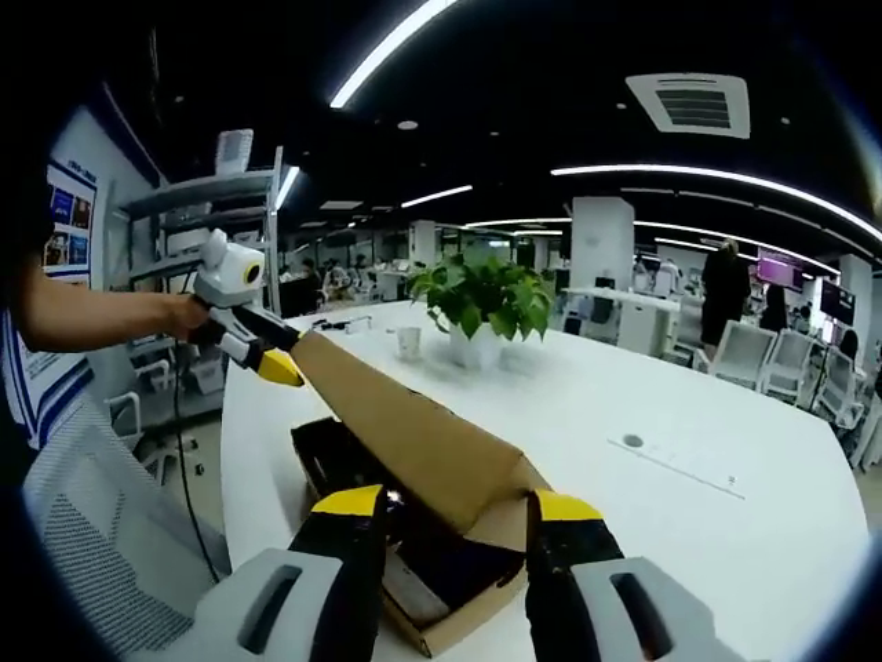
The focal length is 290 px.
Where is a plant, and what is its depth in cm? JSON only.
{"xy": [506, 297], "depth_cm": 66.9}
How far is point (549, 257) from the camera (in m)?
5.635
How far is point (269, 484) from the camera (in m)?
0.326
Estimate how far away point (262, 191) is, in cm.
175.8
